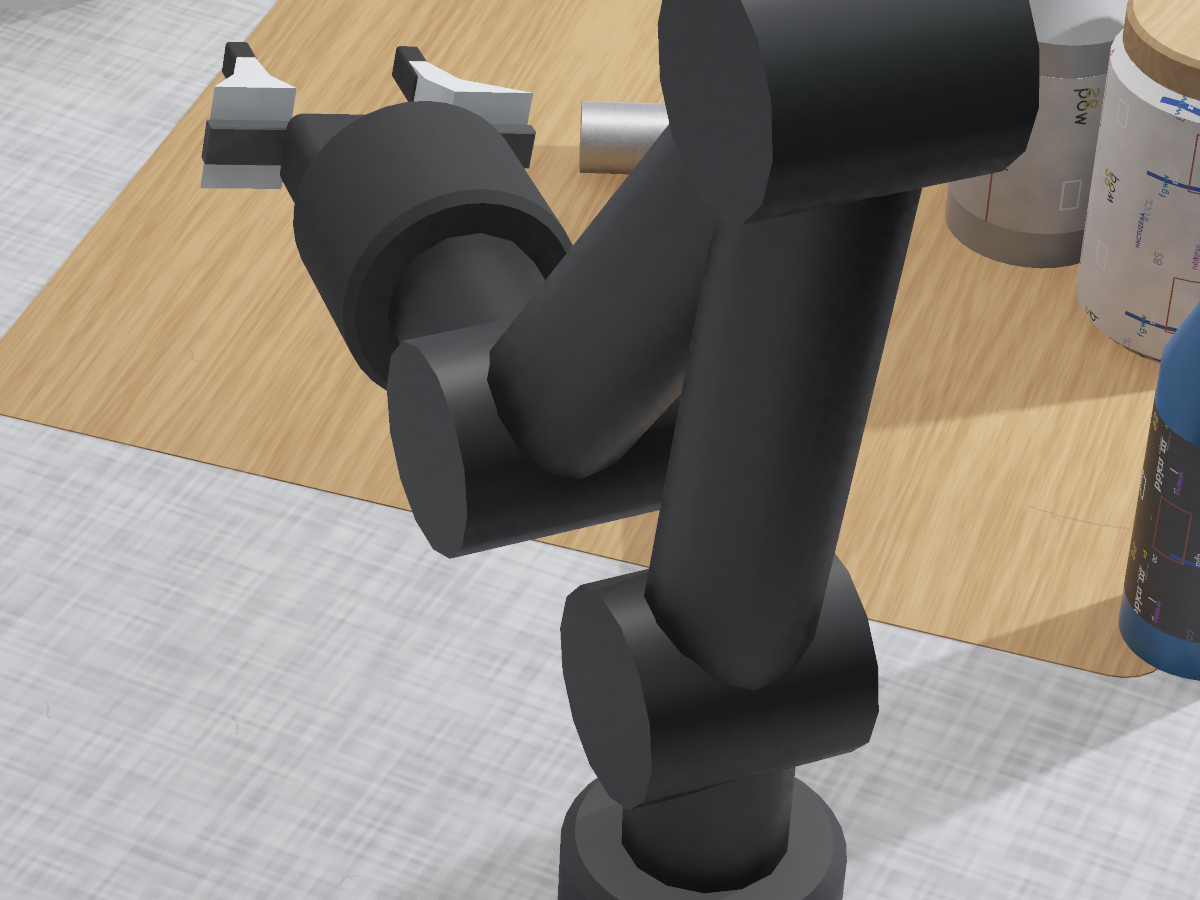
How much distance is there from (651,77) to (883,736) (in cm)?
39.2

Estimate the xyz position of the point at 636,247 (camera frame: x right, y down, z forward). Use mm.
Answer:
(9, -50, 895)

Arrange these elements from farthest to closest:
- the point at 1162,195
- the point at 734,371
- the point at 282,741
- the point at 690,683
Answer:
the point at 1162,195, the point at 282,741, the point at 690,683, the point at 734,371

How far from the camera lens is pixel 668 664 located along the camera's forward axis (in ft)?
3.13

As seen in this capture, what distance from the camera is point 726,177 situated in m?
0.83

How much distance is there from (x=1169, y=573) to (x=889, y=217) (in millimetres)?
316

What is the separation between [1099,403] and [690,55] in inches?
18.18

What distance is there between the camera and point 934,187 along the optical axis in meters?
1.37

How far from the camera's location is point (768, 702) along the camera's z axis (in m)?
0.96

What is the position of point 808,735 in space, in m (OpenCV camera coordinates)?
(0.056, 0.076, 0.974)

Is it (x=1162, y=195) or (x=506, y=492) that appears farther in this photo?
(x=1162, y=195)

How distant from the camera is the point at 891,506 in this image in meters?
1.21

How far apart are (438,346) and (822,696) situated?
0.14 meters

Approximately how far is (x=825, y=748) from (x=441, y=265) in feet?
0.61

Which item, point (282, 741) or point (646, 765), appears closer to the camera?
point (646, 765)

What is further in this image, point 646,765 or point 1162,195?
point 1162,195

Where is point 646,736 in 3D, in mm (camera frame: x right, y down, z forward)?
(12, 75, 954)

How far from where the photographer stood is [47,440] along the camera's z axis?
122.0 centimetres

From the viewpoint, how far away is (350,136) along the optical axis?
1101mm

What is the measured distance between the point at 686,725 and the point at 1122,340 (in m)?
0.38

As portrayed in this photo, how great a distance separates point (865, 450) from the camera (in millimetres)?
1233

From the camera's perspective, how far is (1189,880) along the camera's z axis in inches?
42.15

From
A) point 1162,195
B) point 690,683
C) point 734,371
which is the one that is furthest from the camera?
point 1162,195
